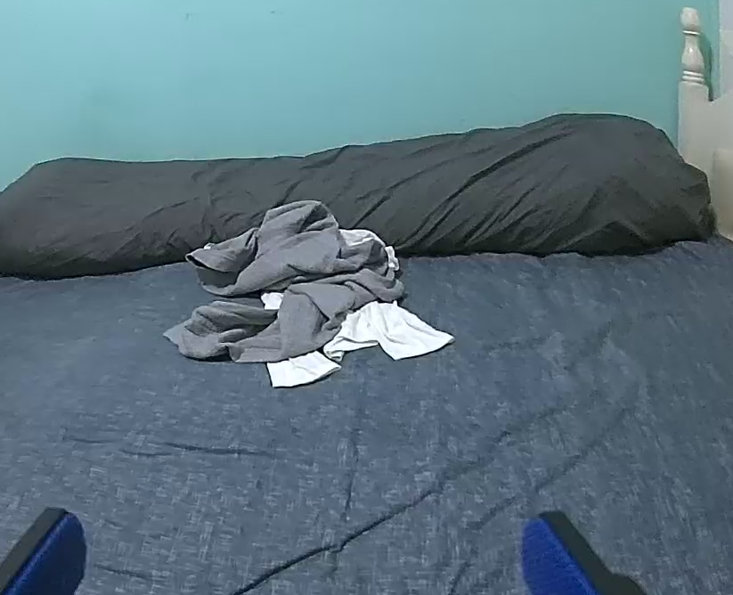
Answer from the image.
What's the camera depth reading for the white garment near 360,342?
approximately 88.8 cm
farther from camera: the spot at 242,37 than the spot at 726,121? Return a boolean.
true
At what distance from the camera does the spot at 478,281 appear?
approximately 106.3 cm
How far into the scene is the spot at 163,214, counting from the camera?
approximately 116.7 cm
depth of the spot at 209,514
approximately 56.9 cm
